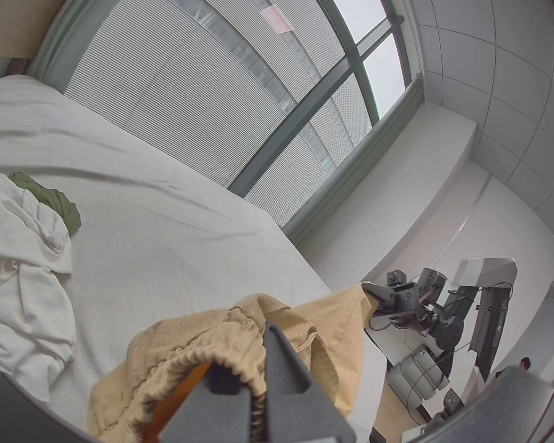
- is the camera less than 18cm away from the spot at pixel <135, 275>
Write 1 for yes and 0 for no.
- 0
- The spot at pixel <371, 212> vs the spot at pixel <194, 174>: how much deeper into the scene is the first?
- 99.0cm.
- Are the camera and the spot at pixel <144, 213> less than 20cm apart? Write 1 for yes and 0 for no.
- 0
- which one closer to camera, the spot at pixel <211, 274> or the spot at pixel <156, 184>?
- The spot at pixel <211, 274>.
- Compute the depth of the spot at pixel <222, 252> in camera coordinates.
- 55.0cm.
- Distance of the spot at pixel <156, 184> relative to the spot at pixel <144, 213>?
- 20.6cm.
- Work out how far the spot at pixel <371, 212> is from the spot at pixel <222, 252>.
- 186.8cm.
